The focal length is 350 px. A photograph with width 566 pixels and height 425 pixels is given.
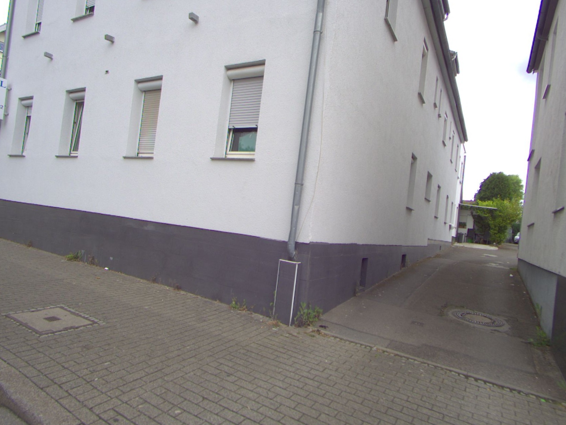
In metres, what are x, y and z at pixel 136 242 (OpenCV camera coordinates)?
(-2.62, 0.52, 6.33)

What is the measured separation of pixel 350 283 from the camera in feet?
19.3

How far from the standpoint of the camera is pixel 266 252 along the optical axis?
4886 mm

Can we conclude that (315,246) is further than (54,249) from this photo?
No

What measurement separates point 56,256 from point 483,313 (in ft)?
27.7

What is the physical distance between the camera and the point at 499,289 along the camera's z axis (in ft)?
26.2

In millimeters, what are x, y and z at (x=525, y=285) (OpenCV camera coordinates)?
(6035, 1738, 8433)

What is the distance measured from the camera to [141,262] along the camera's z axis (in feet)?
20.4

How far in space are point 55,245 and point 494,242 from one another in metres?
24.9

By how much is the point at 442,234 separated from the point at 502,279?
685cm

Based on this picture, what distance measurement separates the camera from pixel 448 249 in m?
17.8

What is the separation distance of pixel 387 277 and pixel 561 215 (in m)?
3.75

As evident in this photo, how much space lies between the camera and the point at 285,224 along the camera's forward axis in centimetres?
479

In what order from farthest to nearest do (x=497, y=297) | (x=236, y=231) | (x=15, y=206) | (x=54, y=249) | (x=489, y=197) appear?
(x=489, y=197), (x=15, y=206), (x=54, y=249), (x=497, y=297), (x=236, y=231)

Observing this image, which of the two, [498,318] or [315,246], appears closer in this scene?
[315,246]

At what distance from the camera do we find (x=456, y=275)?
367 inches

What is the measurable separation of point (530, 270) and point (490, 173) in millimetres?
24820

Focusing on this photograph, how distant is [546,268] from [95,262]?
26.6ft

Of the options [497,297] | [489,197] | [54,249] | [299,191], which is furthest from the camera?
[489,197]

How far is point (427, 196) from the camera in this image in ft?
40.8

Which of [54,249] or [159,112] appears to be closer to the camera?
[159,112]

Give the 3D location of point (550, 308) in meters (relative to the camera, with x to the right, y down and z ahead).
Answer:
(3.95, 1.36, 5.00)

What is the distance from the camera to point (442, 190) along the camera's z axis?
14613 millimetres
